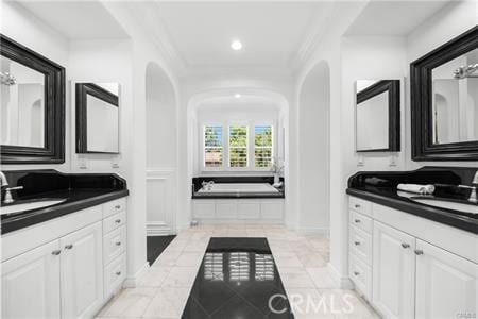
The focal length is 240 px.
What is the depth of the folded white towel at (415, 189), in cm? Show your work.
Opposite edges: (396, 188), (435, 189)
Physical size: about 28.0 cm
Size in pixels = sqrt((435 - 396)^2 + (189 - 188)^2) = 39 px
Distance from the camera = focal length * physical size / size in pixels = 240 * 28.0 / 39 = 172.3 cm
